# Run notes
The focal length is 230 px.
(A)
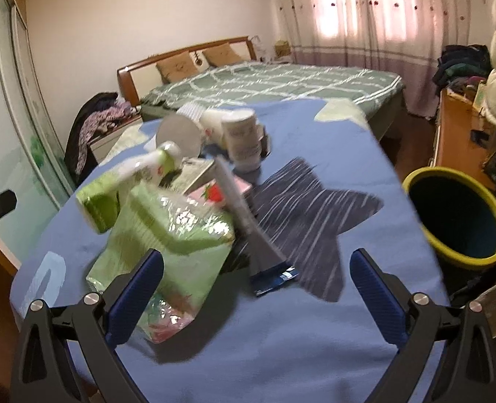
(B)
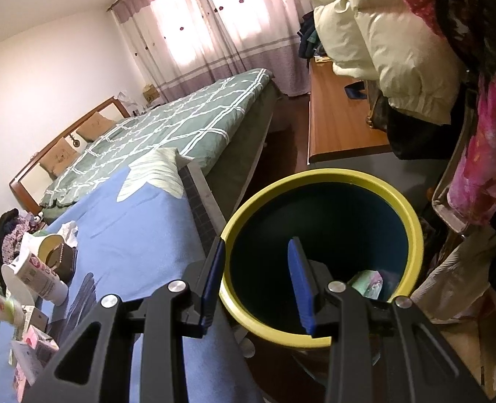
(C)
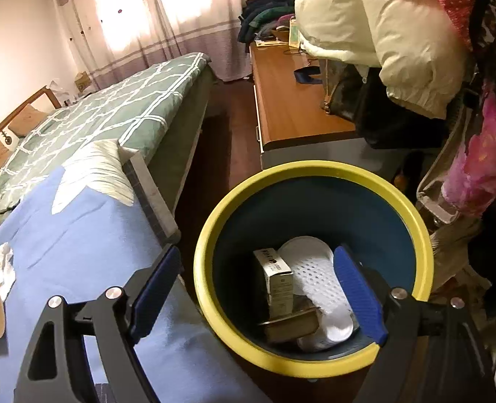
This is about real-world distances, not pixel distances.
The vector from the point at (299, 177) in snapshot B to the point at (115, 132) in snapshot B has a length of 253 cm.
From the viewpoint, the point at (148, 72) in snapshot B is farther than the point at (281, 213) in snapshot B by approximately 251 cm.
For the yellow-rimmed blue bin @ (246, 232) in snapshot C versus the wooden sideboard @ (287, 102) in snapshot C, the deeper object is the wooden sideboard.
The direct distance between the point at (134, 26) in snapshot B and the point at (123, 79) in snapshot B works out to 87 cm.
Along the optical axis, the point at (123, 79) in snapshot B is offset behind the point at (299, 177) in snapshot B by 236 cm.
